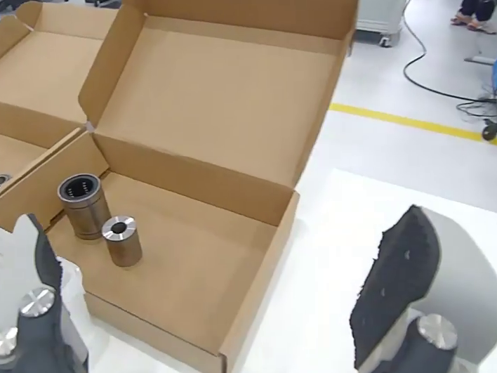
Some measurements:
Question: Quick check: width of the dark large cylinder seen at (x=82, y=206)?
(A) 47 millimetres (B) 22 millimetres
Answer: (A)

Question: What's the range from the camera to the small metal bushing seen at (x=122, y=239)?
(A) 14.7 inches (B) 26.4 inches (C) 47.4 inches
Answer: (A)

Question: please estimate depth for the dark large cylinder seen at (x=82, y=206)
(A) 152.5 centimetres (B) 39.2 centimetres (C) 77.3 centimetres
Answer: (B)

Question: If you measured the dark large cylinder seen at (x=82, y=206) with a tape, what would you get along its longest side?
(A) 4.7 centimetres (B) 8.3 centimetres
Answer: (B)

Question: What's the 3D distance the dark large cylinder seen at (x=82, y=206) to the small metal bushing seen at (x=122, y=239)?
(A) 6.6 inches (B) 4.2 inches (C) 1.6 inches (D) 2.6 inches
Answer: (D)

